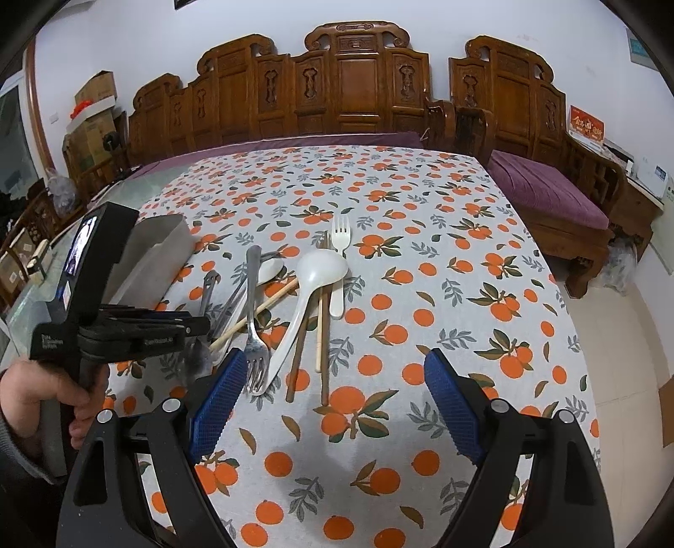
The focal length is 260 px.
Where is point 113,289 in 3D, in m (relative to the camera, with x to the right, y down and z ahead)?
(-0.344, 0.008, 0.293)

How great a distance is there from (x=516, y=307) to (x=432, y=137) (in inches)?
32.85

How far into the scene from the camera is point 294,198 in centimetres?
42.9

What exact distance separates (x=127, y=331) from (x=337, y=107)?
1.330 m

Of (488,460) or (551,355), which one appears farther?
(551,355)

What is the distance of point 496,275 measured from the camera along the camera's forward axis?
274 mm

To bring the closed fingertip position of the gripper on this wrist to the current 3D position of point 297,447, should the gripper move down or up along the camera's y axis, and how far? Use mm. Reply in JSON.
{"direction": "down", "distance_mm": 87}

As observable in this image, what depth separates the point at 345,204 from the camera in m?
0.400

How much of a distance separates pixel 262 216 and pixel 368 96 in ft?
3.474

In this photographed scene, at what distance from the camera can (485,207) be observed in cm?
38.6

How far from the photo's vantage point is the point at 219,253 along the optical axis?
1.112 ft

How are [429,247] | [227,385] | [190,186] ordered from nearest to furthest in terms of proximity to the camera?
[227,385], [429,247], [190,186]

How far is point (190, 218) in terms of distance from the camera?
423mm

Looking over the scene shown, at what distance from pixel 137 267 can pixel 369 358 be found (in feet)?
1.256

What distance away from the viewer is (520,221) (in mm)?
355

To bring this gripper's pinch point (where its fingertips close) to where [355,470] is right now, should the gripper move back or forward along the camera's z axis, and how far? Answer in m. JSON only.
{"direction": "forward", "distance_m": 0.023}

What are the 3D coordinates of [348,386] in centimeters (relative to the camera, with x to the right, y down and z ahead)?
(1.1, 8.4, 20.1)

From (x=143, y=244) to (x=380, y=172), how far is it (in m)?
0.470

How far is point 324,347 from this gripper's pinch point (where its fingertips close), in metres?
0.103

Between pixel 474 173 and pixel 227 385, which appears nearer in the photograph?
pixel 227 385

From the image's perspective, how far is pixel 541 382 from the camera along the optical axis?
0.576 feet

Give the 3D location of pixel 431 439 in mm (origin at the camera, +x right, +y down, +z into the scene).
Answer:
(73, 118, 163)

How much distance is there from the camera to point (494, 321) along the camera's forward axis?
9.08 inches

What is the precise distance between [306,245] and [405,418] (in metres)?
0.237

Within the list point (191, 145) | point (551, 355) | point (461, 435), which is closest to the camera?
point (461, 435)

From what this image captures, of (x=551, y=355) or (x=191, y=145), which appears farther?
(x=191, y=145)

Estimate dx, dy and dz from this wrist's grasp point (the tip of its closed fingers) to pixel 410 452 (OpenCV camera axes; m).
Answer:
(0.054, 0.089, 0.029)
